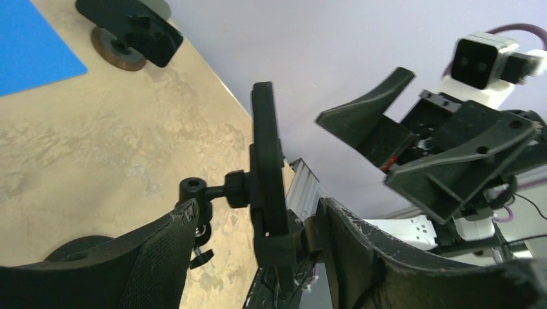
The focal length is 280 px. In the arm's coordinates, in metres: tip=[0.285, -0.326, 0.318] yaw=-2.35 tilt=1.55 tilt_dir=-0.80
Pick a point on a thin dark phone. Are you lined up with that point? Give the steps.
Thin dark phone: at (141, 30)
Going straight down, the gripper lands at: (263, 203)
Gap right in the image ≈ -0.092 m
Gap up in the image ≈ 0.364 m
Image right, in the arm's axes = (cos(yaw), sin(yaw)) = (cos(-2.35), sin(-2.35)) = (-0.703, -0.711)
Image up, in the arm's axes = (-sin(yaw), cos(yaw)) = (0.711, -0.703)
Move = gap right × image right + gap up × image up = -0.092 × (-0.703, -0.711) + 0.364 × (0.711, -0.703) = (0.323, -0.190) m
Goal = tip + move = (0.285, -0.326) + (0.323, -0.190) = (0.608, -0.516) m
Length of the move = √(0.323² + (-0.190)²) = 0.375 m
Lined up (within 0.02 m)? 0.375 ≥ 0.02, so no
